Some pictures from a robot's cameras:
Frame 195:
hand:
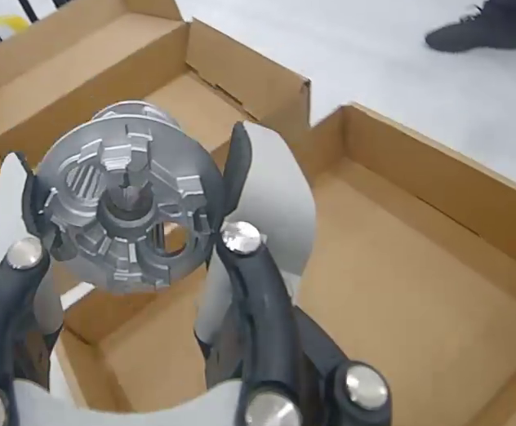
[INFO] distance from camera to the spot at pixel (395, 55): 121.1 cm
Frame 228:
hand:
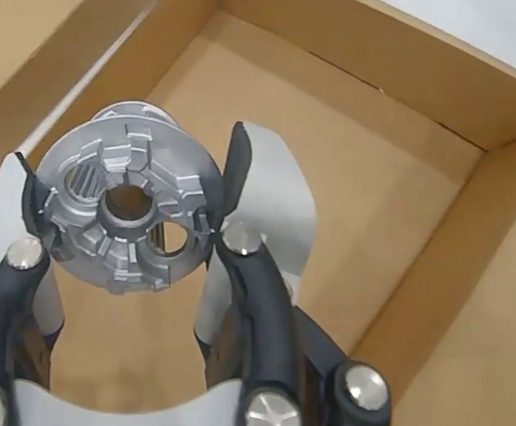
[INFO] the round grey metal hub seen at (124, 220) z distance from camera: 11.4 cm
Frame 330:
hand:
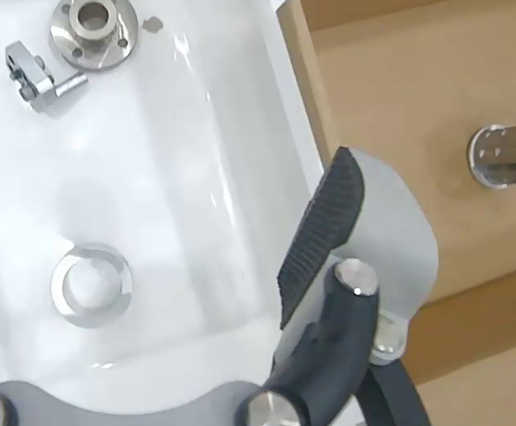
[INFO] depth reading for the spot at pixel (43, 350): 23.5 cm
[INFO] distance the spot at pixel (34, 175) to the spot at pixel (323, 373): 21.2 cm
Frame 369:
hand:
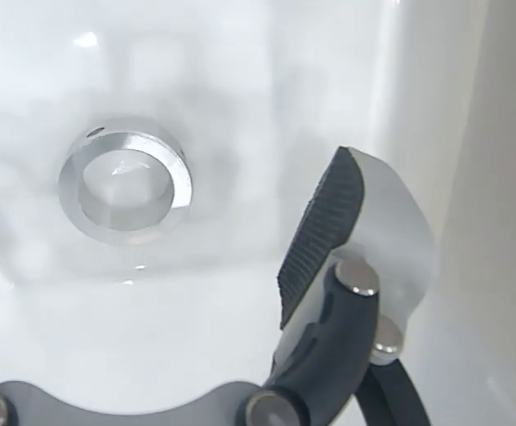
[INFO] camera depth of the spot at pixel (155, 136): 14.4 cm
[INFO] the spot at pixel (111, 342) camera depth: 20.5 cm
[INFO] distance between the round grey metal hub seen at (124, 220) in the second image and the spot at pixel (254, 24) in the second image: 22.1 cm
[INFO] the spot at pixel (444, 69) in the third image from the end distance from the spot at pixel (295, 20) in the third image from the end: 9.0 cm
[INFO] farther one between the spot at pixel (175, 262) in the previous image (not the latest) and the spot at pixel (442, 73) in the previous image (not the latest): the spot at pixel (442, 73) in the previous image (not the latest)
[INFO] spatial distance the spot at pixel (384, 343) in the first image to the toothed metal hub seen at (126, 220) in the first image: 26.0 cm
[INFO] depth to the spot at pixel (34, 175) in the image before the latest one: 22.2 cm
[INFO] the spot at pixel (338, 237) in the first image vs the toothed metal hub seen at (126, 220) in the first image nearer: the toothed metal hub seen at (126, 220) in the first image
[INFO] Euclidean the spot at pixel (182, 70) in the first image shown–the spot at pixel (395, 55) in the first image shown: 89.5 cm
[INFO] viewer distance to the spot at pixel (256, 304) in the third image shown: 27.3 cm
